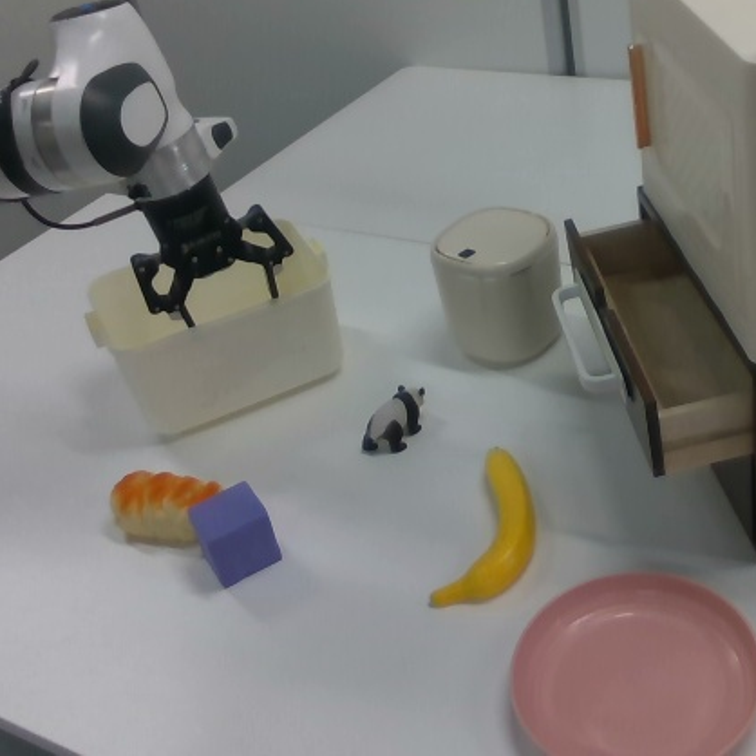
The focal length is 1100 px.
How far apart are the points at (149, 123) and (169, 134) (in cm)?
6.7
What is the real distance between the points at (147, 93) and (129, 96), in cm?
2.9
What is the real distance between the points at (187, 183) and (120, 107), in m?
0.138
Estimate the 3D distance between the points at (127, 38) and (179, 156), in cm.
11.7
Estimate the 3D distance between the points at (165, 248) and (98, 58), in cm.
22.4
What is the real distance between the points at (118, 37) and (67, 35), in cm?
4.1
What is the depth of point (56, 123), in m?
0.909
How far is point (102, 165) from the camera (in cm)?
92.5
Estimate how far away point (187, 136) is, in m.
1.043
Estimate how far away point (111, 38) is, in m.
0.959
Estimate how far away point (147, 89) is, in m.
0.961
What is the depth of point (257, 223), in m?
1.131
